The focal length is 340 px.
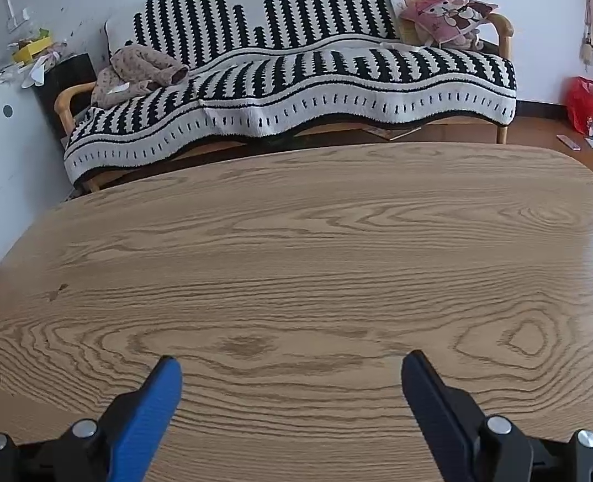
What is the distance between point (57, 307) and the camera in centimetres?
37.6

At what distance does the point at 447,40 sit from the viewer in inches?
38.08

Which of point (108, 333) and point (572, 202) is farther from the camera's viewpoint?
point (572, 202)

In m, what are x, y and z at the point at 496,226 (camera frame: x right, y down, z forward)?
(0.239, -0.023, 0.355)

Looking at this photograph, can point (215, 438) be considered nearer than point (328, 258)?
Yes

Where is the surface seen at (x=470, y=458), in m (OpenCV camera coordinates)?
(0.042, 0.050, 0.059)

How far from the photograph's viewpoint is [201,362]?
28.4 centimetres

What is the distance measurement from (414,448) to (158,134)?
1099 millimetres

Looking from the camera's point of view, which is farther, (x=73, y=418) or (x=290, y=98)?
(x=290, y=98)

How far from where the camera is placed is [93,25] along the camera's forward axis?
1.306 metres

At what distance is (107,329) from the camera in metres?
0.332

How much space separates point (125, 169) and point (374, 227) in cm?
101.6

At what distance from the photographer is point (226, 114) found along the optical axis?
0.976m

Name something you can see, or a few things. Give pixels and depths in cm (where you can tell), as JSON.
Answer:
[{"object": "pink cushion", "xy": [446, 15], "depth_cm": 93.2}, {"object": "red bag", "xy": [587, 104]}]

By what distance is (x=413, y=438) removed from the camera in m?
0.204

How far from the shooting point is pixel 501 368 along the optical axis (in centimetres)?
22.8

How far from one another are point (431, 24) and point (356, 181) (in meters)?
0.983

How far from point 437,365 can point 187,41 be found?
156.2cm
